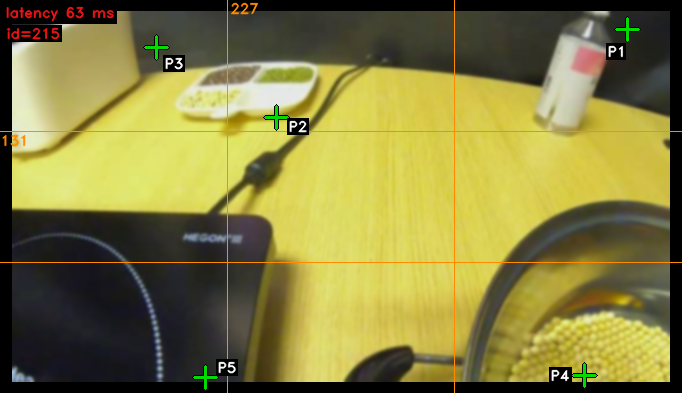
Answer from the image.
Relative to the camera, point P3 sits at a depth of 56.2 cm.
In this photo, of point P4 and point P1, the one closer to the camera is point P4.
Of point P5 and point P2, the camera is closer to point P5.
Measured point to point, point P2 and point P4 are 37.5 cm apart.
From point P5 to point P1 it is 66.0 cm.
